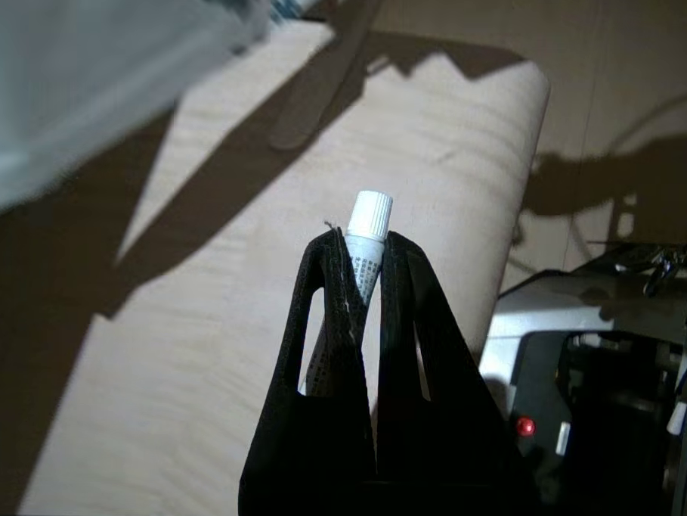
The pale tabletop at column 258, row 287 has a depth from the camera of 26.3cm.
From where the picture was taken, the spot at pixel column 37, row 488 is about 25.7cm away.
Straight-line distance, the spot at pixel column 406, row 122 to the pale tabletop at column 258, row 287: 12.1cm.
From the viewpoint, the spot at pixel column 606, row 178 is farther than the spot at pixel column 406, row 122 by approximately 75.9cm.
As the crow flies, the spot at pixel column 37, row 488 to the spot at pixel column 85, row 458 is 3.3cm.
The z-distance from the camera to the spot at pixel column 664, row 31 is 107.6cm.
